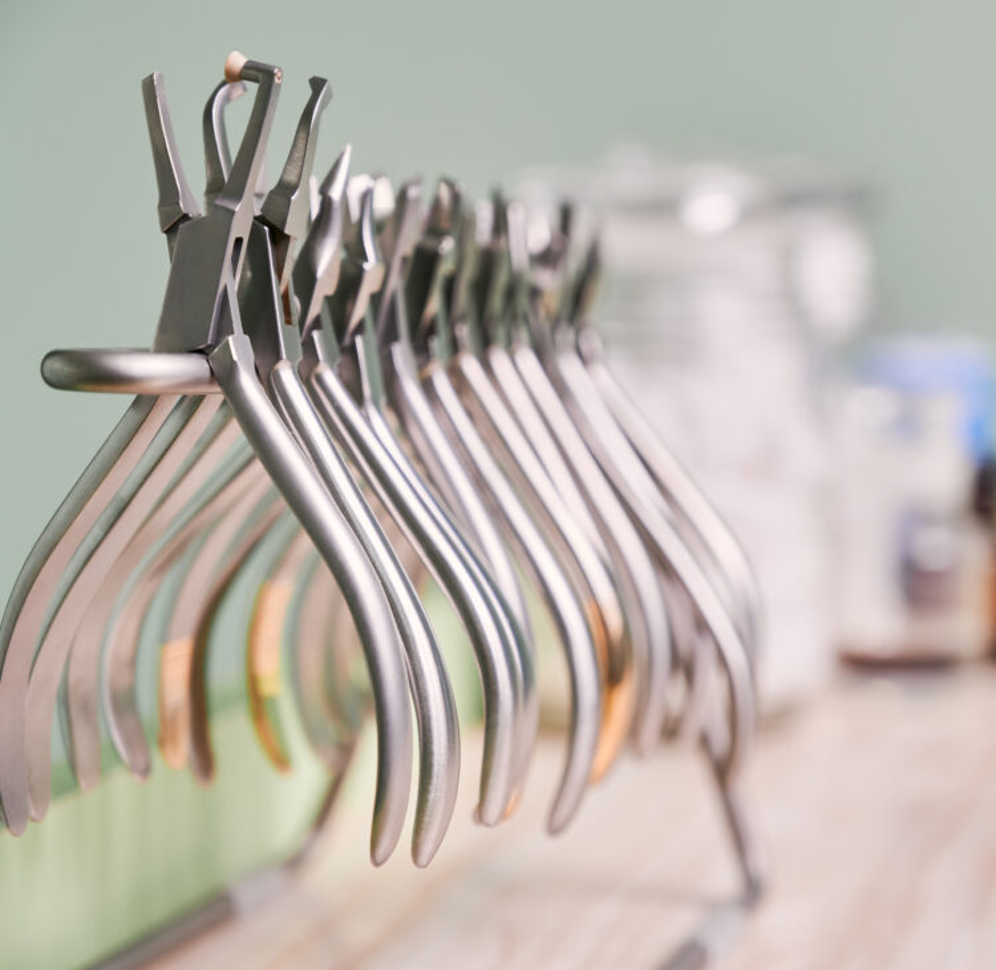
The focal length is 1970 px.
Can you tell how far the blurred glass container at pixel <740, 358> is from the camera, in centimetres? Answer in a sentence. The blurred glass container at pixel <740, 358> appears at a camera distance of 60.2 centimetres.
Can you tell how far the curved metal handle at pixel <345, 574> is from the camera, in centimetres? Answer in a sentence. The curved metal handle at pixel <345, 574> appears at a camera distance of 33.7 centimetres.
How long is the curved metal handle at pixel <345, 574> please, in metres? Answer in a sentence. In real life, the curved metal handle at pixel <345, 574> is about 0.090 metres long.
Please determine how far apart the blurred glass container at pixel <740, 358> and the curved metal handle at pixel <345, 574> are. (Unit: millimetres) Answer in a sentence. Going straight from the blurred glass container at pixel <740, 358> to the curved metal handle at pixel <345, 574> covers 289 millimetres.
